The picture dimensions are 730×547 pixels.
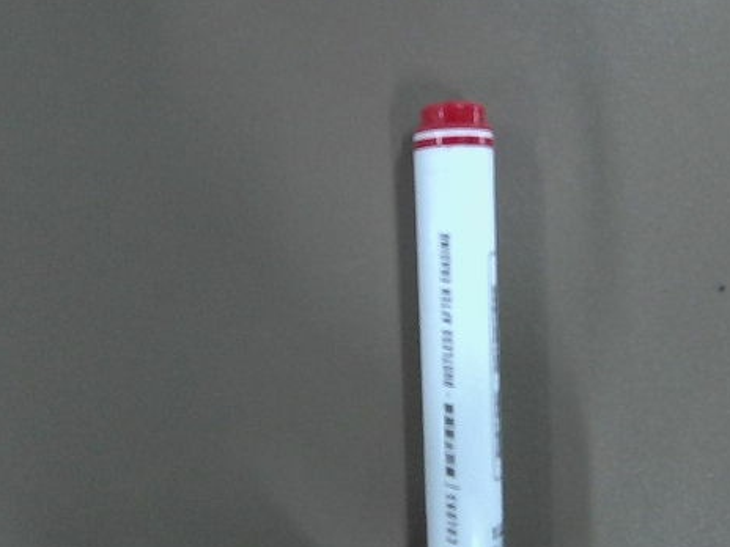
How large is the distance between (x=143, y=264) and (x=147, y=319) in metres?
0.01

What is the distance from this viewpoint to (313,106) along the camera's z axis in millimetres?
154

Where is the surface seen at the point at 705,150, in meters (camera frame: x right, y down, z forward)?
(0.073, -0.026, 0.151)

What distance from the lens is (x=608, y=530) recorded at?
0.15m

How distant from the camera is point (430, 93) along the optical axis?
0.15 metres

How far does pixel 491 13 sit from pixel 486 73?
0.041 feet

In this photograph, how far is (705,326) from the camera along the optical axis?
15.3 centimetres

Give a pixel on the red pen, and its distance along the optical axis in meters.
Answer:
[457, 363], 0.142 meters

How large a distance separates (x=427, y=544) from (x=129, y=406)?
70mm

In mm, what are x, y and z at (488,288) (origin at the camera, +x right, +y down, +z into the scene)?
(24, 3, 141)

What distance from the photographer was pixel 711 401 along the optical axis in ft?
0.50

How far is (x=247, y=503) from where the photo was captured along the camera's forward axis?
158 millimetres

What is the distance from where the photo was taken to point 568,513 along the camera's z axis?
0.510 ft

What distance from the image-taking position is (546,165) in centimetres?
15.3

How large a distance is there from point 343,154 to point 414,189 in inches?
0.65
